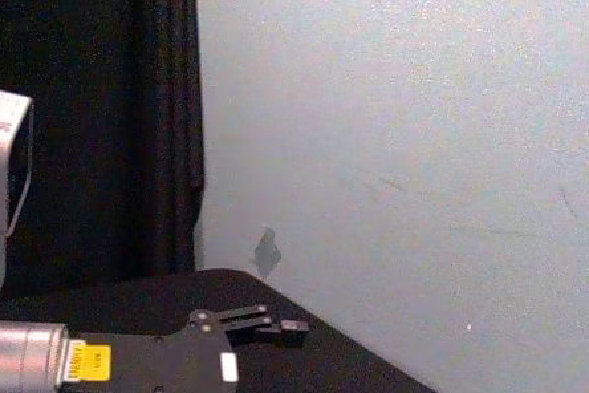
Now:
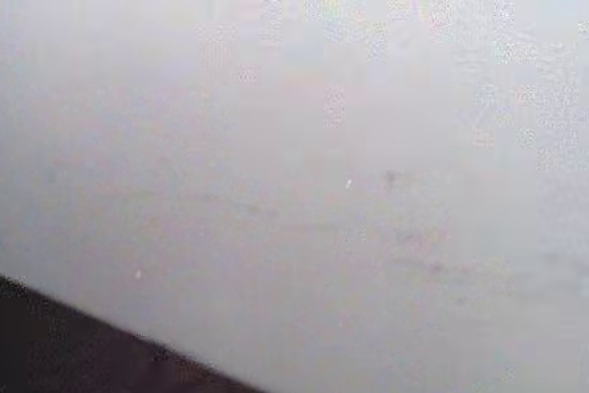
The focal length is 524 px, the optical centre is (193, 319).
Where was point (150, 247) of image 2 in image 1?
[497, 297]
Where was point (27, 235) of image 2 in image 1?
[318, 253]
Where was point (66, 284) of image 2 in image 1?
[355, 315]
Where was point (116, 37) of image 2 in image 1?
[526, 29]
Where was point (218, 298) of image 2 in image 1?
out of view
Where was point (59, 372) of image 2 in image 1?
out of view
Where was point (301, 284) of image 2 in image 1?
out of view
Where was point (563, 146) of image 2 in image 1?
out of view
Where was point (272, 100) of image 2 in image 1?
out of view
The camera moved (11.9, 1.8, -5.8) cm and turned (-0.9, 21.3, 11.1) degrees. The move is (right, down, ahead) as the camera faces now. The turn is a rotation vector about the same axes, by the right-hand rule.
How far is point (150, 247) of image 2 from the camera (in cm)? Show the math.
Match in image 1: (497, 297)
Lens distortion: small
Corrected for the turn = (497, 297) rotated by (0.9, -21.3, -11.1) degrees = (267, 258)
Shift in x = 267 - 150 = 117 px
Pixels from centre = 267 - 193 = 74 px
Depth = (focal length × move right - pixels from centre × move ahead) / shift = (524 × 11.9 - 74 × (-5.8)) / 117 = (6235.6 - (-429.2)) / 117 = 6664.8 / 117 = 57.0 cm
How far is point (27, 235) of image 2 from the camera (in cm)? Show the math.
Match in image 1: (318, 253)
Lens distortion: small
Corrected for the turn = (318, 253) rotated by (0.9, -21.3, -11.1) degrees = (106, 242)
Shift in x = 106 - 27 = 79 px
Pixels from centre = 106 - 193 = -87 px
Depth = (focal length × move right - pixels from centre × move ahead) / shift = (524 × 11.9 - (-87) × (-5.8)) / 79 = (6235.6 - 504.6) / 79 = 5731 / 79 = 72.5 cm
